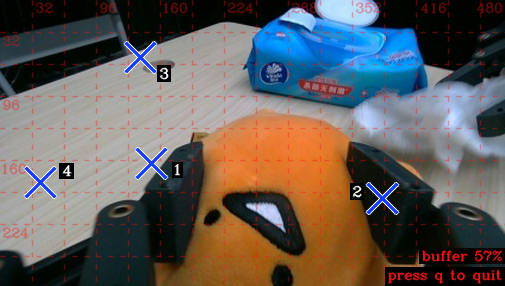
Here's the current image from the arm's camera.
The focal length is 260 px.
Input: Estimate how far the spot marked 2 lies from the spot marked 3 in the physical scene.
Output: ~0.464 metres
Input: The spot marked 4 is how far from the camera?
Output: ~0.229 metres
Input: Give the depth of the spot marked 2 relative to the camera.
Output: ~0.076 metres
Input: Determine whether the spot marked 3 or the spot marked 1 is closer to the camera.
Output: the spot marked 1
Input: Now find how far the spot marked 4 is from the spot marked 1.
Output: ~0.096 metres
